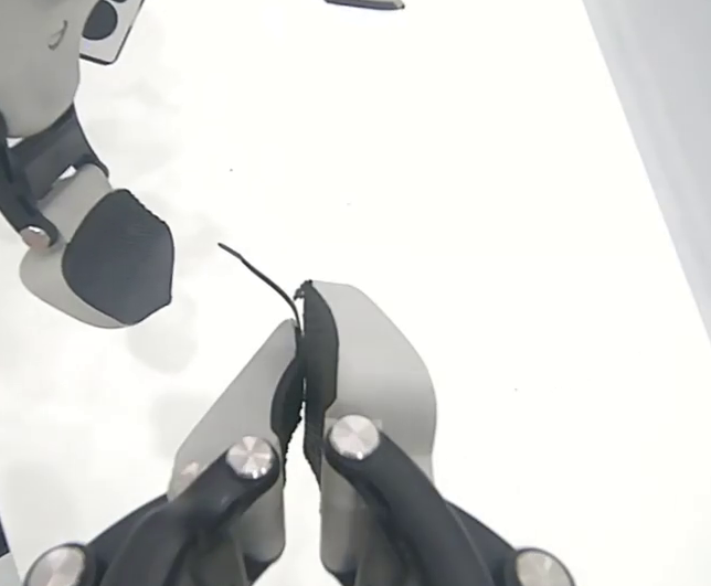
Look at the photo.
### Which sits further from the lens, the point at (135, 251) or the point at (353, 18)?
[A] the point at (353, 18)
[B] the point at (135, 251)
A

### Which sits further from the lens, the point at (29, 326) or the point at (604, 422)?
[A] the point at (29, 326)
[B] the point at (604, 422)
B

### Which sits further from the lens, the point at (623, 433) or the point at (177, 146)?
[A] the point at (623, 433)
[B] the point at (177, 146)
A

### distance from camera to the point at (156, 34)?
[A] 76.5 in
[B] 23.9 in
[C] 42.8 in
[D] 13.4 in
D

